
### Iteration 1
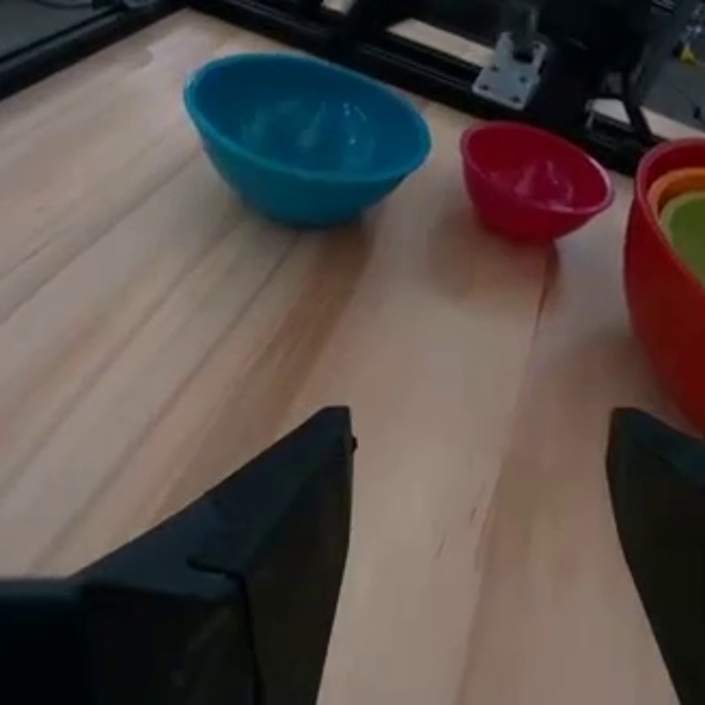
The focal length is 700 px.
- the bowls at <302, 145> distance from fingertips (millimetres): 419

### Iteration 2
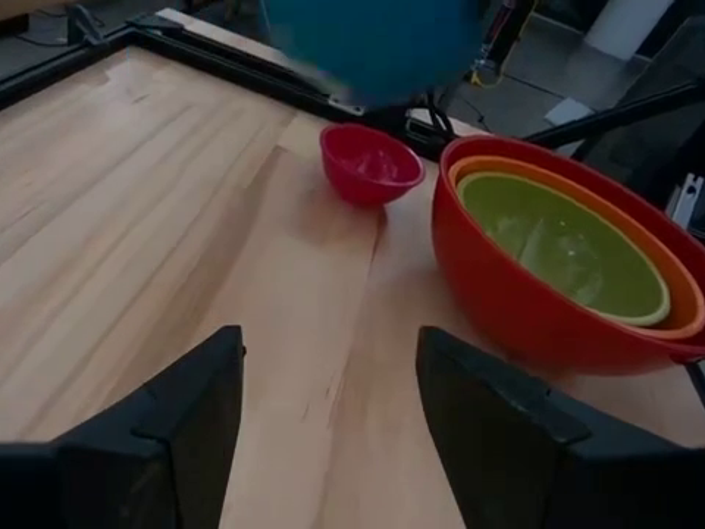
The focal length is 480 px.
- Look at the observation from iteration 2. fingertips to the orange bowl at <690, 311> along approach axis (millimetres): 231
